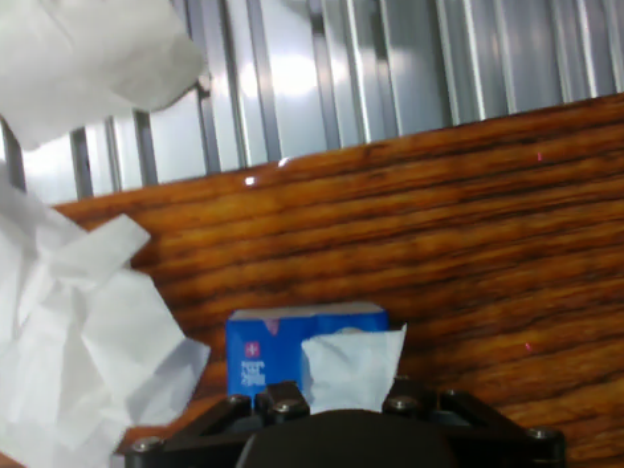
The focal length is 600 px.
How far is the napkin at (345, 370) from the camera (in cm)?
32.9
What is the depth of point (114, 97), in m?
0.359
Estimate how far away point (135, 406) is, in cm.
34.6
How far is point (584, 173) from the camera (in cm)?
40.4
